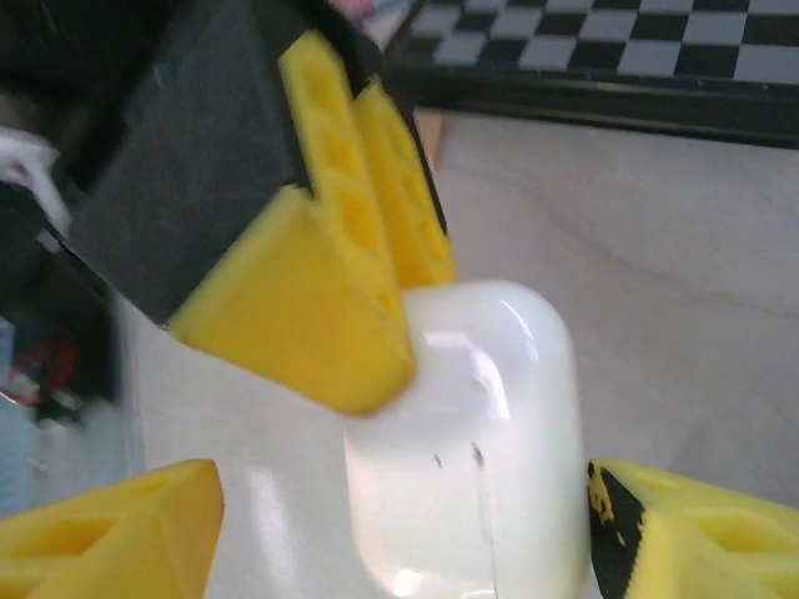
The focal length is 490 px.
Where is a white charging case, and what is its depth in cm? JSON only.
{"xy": [467, 468], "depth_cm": 8.2}
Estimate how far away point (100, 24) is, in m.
0.090
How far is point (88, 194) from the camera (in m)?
0.088
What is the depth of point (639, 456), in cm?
27.8
